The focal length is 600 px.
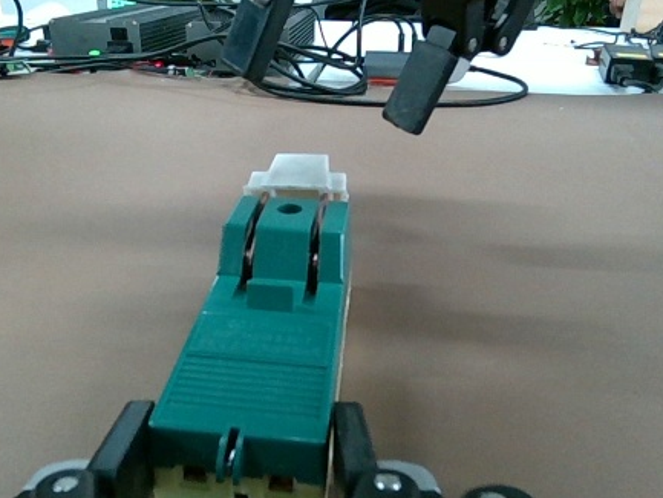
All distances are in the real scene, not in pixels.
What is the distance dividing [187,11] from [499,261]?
64.6 cm

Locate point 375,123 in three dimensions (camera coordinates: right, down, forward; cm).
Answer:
(3.6, -10.3, 48.9)

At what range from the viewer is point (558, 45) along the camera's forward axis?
0.960m

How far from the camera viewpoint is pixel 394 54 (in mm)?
650

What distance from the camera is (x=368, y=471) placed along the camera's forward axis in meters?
0.125

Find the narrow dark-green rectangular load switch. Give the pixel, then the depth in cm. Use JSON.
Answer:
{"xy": [267, 370], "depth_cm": 15.9}

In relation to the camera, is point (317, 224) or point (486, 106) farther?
point (486, 106)

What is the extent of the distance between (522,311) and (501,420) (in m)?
0.066

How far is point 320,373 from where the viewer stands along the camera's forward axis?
158 mm

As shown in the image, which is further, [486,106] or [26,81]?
[26,81]

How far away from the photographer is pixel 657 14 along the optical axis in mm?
1072

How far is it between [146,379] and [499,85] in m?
0.535

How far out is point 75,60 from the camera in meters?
0.647

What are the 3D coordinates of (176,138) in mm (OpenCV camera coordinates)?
(-118, -84, 444)

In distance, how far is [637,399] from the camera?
200mm

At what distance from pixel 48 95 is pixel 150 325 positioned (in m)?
0.428

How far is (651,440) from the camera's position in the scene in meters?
0.183
